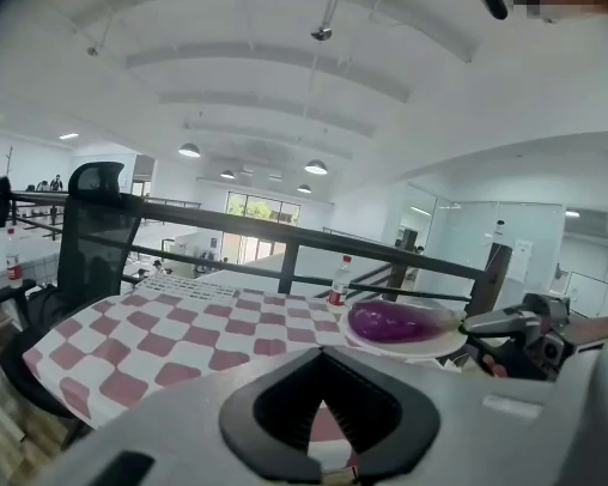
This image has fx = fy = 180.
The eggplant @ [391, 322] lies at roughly 141 millimetres from the camera.
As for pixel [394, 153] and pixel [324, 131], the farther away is pixel [324, 131].
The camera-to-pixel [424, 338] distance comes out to 144 millimetres.
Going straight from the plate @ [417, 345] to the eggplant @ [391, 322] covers 42 millimetres.
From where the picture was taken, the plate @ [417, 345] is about 140 millimetres away.
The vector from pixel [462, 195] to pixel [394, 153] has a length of 2021 millimetres.
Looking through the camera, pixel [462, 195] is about 3309 millimetres away.
